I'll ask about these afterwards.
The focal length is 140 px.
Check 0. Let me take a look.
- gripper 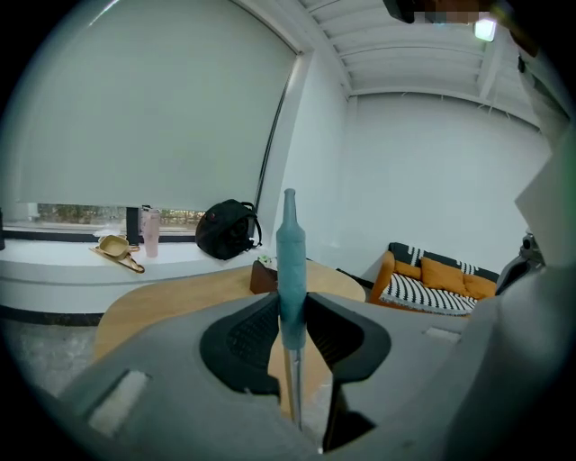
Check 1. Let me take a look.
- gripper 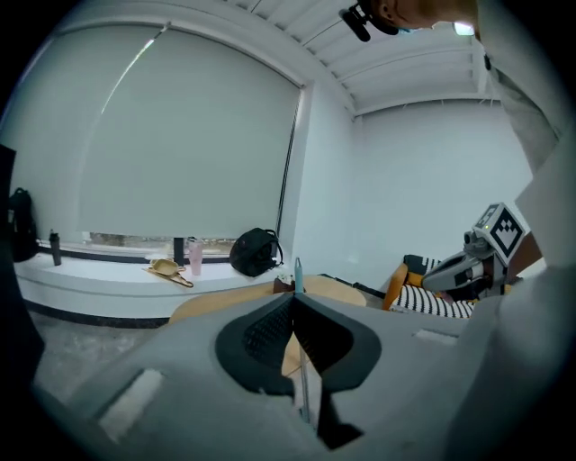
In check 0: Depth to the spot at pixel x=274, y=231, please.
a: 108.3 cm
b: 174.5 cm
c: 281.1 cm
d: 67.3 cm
a
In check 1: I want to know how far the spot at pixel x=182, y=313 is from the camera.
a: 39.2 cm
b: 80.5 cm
a
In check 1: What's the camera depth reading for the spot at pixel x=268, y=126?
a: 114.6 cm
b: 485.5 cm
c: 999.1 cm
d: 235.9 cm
a
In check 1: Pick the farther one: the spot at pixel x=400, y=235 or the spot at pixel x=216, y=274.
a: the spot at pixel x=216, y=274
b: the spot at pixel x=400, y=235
b
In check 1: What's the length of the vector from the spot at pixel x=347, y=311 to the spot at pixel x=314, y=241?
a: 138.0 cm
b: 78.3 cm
a
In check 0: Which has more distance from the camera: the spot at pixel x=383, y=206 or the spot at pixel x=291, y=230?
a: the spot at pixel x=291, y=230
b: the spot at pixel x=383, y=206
b
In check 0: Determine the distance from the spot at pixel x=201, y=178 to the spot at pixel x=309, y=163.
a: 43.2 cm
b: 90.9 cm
b
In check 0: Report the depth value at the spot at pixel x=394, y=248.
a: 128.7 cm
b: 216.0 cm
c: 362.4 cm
a
